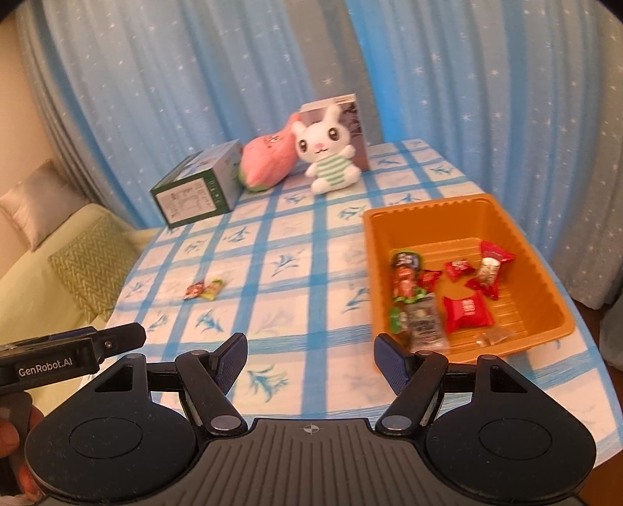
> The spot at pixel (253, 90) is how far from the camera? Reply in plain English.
The spot at pixel (253, 90) is at a depth of 82.1 cm.
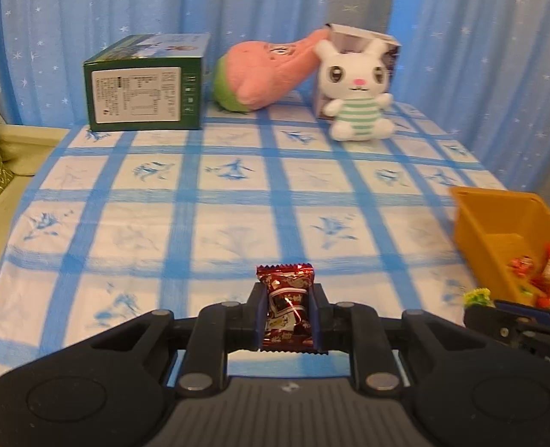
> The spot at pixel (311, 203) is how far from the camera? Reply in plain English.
The spot at pixel (311, 203) is at a depth of 41.1 cm.
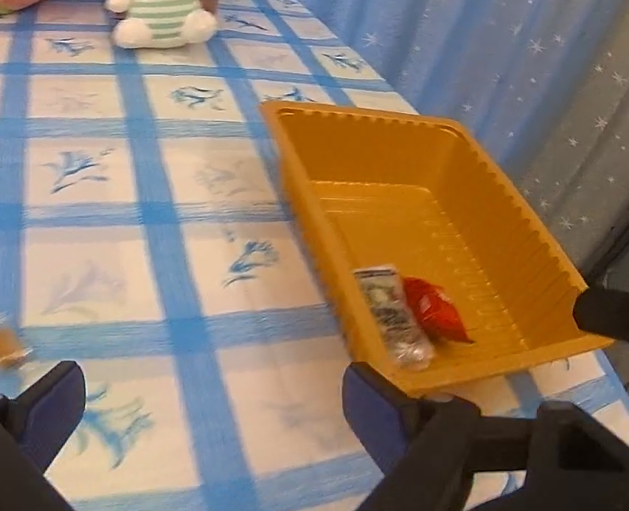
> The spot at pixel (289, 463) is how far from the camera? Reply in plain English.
The spot at pixel (289, 463) is at a depth of 30.0 cm.
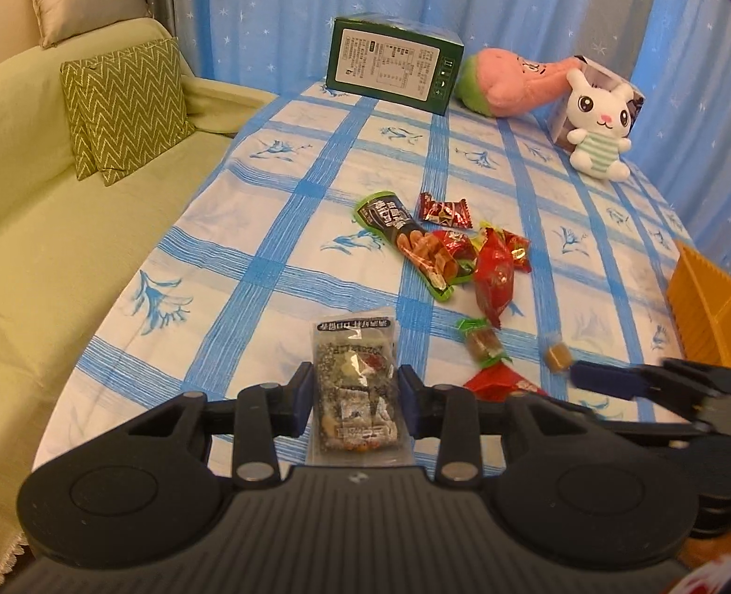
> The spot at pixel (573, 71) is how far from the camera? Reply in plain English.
The spot at pixel (573, 71) is at a depth of 43.9 cm.
